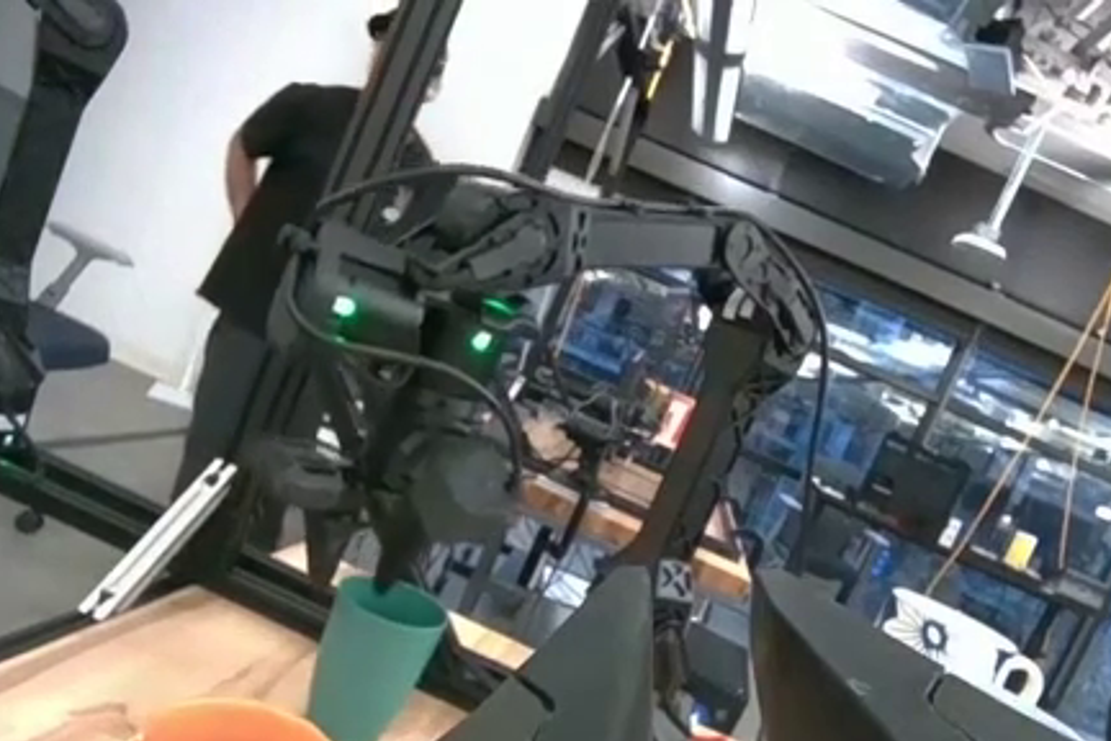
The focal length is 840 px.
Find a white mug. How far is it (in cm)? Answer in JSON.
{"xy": [957, 641], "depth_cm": 49.3}
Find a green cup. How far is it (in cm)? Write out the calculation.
Pixel: (384, 629)
Endpoints: (318, 648), (414, 678)
Span in the image = sqrt((414 - 318)**2 + (678 - 648)**2) = 101 px
Actual span ~ 6.6 cm
Depth = focal length * actual span / span in the image = 840 * 6.6 / 101 = 54.9 cm
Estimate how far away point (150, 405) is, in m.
3.600
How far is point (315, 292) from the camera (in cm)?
43.3
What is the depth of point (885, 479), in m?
4.091
